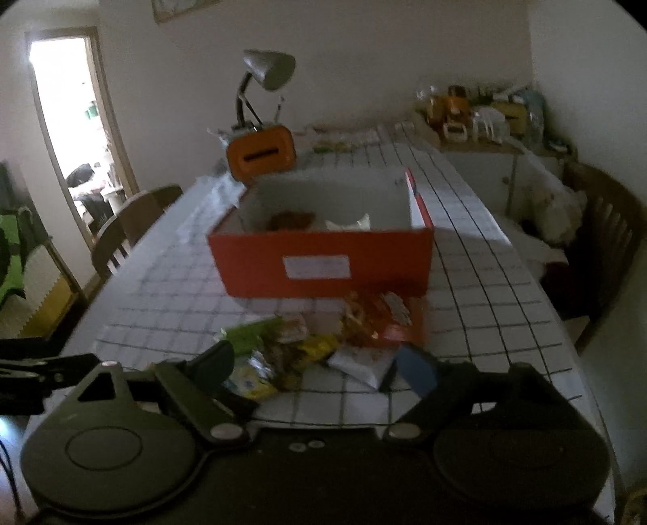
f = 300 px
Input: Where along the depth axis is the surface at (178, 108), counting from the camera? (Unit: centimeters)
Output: Somewhere near 106 centimeters.
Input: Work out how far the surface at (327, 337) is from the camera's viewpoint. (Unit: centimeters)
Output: Close to 34 centimeters.
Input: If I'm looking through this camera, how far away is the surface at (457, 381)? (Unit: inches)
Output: Approximately 3 inches.
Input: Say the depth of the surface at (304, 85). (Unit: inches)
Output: It's roughly 39 inches from the lens.
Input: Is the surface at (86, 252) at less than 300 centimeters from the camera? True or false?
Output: true
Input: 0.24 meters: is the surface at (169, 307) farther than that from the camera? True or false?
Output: true
